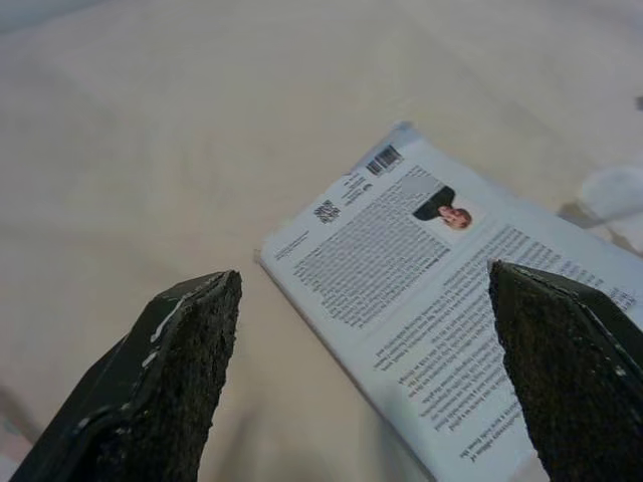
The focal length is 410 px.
how much farther is pixel (597, 141) compared to pixel (595, 391)
(Unit: mm) No need to be exact. Reply in plain English.

I'd say 211 mm.

Which is farther from the spot the photo was taken from, pixel (463, 218) or pixel (383, 114)? Reply in plain English.

Pixel (383, 114), I'd say.

What is the distance between the camera and pixel (135, 271), in mm? No need to be exact. Reply in plain English.

That's 311 mm.

Please tell me the depth of pixel (528, 180) as seen from the camera. (Unit: mm) No need to be exact. Reply in plain English.

I'd say 272 mm.

